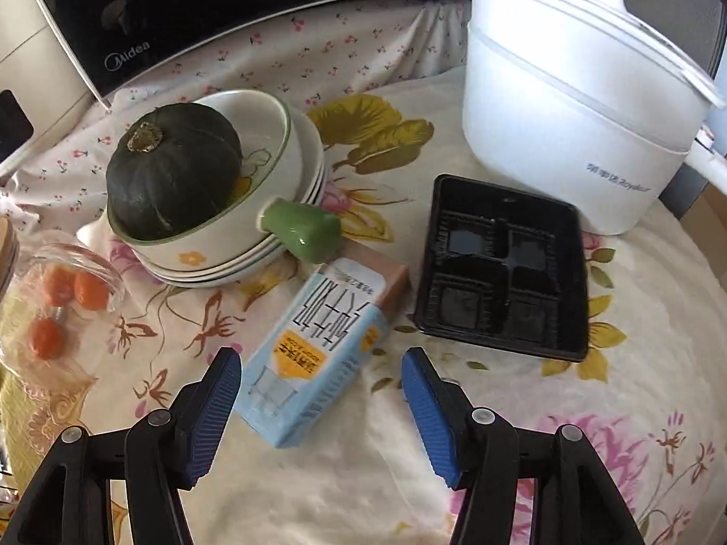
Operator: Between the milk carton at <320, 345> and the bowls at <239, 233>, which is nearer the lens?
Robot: The milk carton
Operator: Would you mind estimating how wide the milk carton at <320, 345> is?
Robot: 0.053 m
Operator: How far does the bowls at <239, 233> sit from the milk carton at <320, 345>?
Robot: 0.085 m
